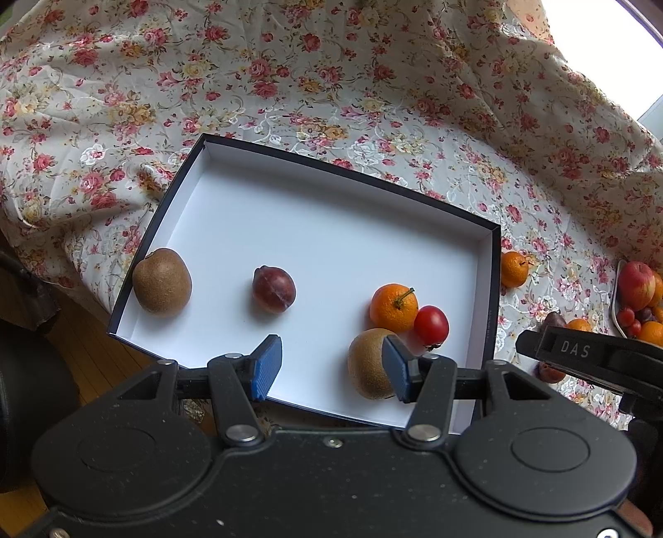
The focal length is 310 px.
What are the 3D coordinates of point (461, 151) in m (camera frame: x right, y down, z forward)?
(0.178, -0.167, 0.387)

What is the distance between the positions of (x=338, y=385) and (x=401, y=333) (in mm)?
71

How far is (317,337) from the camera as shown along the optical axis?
26.6 cm

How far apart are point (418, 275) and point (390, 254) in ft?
0.12

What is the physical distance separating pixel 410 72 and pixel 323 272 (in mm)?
321

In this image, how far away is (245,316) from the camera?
0.863 ft

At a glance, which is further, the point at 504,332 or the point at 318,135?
the point at 318,135

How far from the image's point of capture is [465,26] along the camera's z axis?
30.0 centimetres

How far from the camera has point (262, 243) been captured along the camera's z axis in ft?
0.95

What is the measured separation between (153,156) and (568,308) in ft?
1.82

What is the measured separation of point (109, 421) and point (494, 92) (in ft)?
1.68

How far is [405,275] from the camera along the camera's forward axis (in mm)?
300

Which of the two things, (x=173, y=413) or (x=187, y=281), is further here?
(x=187, y=281)

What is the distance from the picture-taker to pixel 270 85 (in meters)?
0.35

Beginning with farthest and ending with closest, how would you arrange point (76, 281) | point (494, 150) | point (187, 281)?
point (494, 150), point (76, 281), point (187, 281)

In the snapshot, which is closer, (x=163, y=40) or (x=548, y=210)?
(x=163, y=40)

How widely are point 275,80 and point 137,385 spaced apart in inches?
15.62

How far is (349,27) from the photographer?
317mm

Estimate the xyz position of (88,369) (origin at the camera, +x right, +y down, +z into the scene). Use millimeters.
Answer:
(-594, 240, 539)

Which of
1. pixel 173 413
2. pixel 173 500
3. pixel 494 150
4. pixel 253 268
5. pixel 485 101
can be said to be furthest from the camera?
pixel 494 150

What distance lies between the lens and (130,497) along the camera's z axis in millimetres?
34

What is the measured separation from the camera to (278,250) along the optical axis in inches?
11.39

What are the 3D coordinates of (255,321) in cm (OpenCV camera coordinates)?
(-6.9, 4.6, 26.3)
